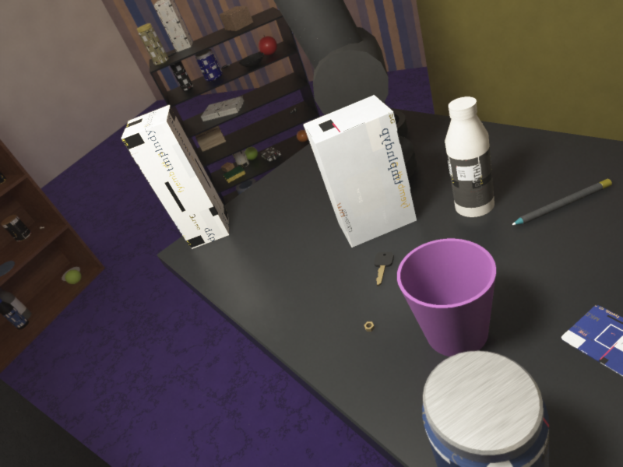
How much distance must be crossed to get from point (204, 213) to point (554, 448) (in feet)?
1.752

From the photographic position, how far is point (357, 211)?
588 mm

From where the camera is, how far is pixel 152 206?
2.685m

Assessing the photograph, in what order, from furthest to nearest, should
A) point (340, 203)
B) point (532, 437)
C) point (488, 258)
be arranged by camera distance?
1. point (340, 203)
2. point (488, 258)
3. point (532, 437)

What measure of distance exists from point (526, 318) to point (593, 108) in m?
0.586

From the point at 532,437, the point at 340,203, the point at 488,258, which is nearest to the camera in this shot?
the point at 532,437

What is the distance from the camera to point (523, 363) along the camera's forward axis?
42.1 centimetres

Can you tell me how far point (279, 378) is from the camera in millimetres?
1470

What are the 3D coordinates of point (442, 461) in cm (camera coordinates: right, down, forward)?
(9.2, 16.0, 32.0)

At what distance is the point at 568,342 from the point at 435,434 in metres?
0.193

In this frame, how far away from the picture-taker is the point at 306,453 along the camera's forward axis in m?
1.253

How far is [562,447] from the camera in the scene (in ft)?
1.176

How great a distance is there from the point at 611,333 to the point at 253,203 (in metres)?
0.545

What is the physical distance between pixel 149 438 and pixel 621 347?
1418mm

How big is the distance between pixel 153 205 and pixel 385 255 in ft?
7.726

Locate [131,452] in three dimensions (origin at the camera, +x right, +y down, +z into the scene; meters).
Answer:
(-0.560, 0.684, 1.431)

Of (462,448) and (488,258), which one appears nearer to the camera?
(462,448)

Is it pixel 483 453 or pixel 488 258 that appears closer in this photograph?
pixel 483 453

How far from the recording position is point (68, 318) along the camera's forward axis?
2.085m

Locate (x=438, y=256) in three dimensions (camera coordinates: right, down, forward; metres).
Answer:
(0.126, 0.023, 0.454)

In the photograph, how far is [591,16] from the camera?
0.755 meters

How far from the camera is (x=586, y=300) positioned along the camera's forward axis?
1.475 feet

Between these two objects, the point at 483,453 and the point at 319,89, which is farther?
the point at 319,89
